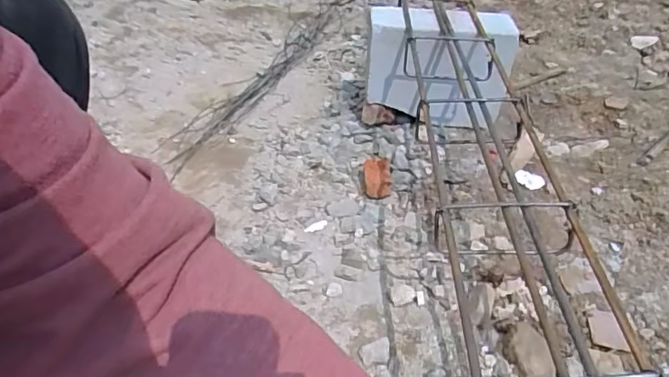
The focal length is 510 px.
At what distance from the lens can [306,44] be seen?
4.444 ft

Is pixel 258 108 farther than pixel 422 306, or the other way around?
pixel 258 108

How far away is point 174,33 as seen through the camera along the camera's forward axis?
1341mm

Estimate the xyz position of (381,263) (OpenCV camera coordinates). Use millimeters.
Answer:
(69, 106, 727)

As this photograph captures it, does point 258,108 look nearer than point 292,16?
Yes

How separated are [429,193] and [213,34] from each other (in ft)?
2.718

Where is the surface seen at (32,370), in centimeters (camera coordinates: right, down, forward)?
(-13.2, 8.0, 23.9)

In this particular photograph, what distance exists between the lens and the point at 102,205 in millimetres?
222

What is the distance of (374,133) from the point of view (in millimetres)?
978

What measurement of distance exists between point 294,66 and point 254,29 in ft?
0.905

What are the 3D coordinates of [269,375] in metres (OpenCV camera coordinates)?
(-0.030, 0.089, 0.248)

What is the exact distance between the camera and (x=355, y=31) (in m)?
1.377

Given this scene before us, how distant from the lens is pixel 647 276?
669 mm

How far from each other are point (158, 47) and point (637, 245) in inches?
43.87

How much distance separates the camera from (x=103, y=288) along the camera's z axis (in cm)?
22.3

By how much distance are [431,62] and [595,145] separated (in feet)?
1.214

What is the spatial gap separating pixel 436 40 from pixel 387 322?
46.9 cm

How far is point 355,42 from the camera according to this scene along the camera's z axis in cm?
133.0

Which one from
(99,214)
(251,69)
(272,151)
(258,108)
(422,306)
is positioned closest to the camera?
(99,214)

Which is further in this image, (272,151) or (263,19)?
(263,19)

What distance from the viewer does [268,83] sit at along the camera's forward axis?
112.9 centimetres

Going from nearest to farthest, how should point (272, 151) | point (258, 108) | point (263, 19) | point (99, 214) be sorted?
point (99, 214) → point (272, 151) → point (258, 108) → point (263, 19)

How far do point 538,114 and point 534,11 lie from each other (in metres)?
0.735
